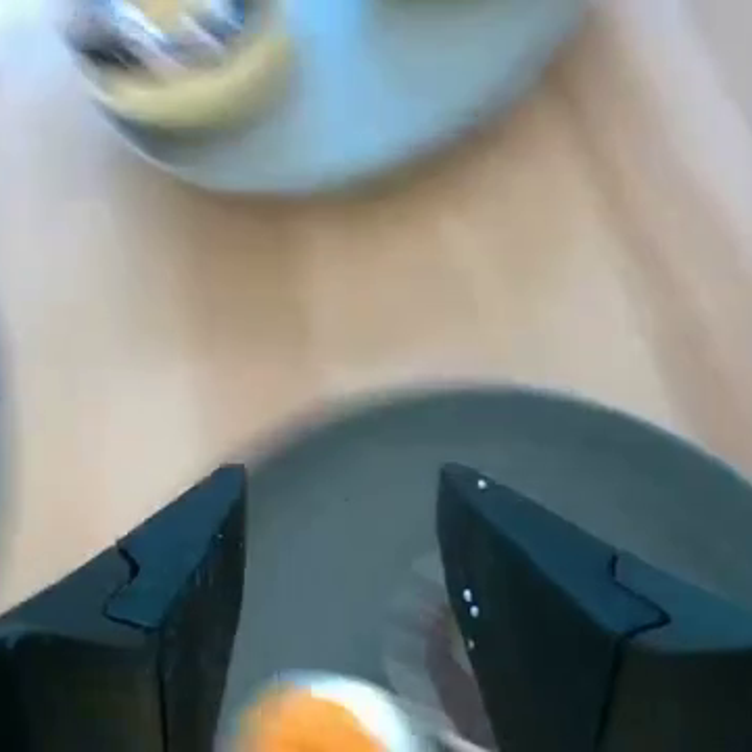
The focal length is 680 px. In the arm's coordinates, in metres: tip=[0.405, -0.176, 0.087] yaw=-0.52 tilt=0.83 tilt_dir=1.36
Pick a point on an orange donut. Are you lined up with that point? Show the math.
Orange donut: at (310, 719)
Going straight down, the gripper lands at: (430, 583)
Gap right in the image: about -0.030 m
Gap up in the image: about -0.036 m
Image right, in the arm's axes = (cos(yaw), sin(yaw)) = (cos(-0.52), sin(-0.52)) = (0.868, -0.497)
Image up, in the arm's axes = (-sin(yaw), cos(yaw)) = (0.497, 0.868)
Move = gap right * image right + gap up * image up = -0.030 * (0.868, -0.497) + (-0.036) * (0.497, 0.868) = (-0.044, -0.016) m
New position = tip + move = (0.405, -0.176) + (-0.044, -0.016) = (0.361, -0.192) m
Distance to move = sqrt((-0.044)^2 + (-0.016)^2) = 0.047 m
Lined up (within 0.02 m)? 0.047 >= 0.02, so no
